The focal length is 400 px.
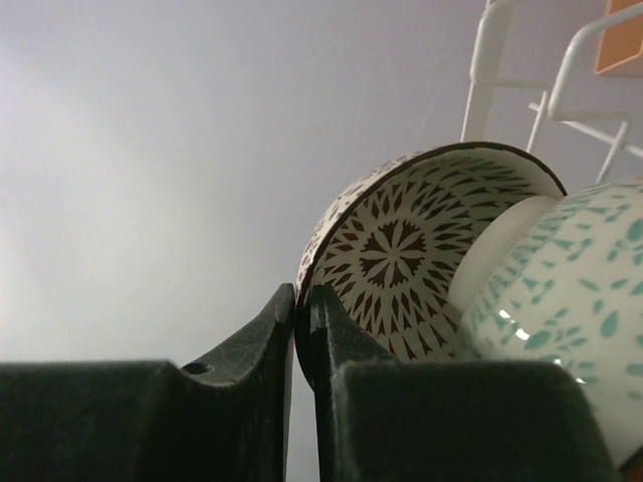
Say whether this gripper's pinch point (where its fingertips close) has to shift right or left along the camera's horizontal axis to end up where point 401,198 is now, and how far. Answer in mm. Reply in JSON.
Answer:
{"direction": "right", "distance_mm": 39}

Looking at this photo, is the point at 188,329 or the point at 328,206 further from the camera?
the point at 188,329

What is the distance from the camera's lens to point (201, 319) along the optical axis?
528 mm

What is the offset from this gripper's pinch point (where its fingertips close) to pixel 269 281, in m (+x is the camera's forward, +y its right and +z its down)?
(0.337, -0.059, 0.029)

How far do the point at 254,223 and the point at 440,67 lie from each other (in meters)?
0.261

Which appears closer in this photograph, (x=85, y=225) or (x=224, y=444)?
(x=224, y=444)

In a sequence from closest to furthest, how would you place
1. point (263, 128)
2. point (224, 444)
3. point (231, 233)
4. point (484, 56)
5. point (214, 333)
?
1. point (224, 444)
2. point (484, 56)
3. point (263, 128)
4. point (231, 233)
5. point (214, 333)

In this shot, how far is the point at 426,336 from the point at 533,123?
29.1 centimetres

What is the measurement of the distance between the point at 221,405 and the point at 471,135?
193 millimetres

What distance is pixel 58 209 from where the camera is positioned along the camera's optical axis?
21.25 inches

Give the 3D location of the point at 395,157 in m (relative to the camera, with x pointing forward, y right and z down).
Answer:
(0.413, 0.075, -0.089)

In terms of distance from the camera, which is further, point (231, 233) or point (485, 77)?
point (231, 233)

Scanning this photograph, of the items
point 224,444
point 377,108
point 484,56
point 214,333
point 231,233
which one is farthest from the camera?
point 214,333

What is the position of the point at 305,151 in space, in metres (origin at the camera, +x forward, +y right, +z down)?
(0.435, -0.019, -0.101)

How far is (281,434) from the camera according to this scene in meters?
0.095

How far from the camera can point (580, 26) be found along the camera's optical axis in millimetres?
347

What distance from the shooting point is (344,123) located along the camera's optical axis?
41.8cm

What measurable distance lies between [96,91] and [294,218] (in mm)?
289

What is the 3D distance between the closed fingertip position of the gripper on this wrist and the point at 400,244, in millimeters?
53

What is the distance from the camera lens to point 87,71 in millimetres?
472

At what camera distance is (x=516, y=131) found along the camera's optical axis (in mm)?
380

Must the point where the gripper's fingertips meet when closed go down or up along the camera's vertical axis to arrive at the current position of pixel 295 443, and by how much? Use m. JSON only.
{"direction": "down", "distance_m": 0.255}

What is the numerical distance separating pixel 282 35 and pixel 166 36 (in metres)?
0.138

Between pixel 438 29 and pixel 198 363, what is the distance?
0.398 meters

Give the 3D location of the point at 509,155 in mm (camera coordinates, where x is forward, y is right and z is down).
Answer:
(137, 65, -31)

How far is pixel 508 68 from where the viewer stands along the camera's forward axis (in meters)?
0.368

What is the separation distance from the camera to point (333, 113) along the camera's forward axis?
1.372 feet
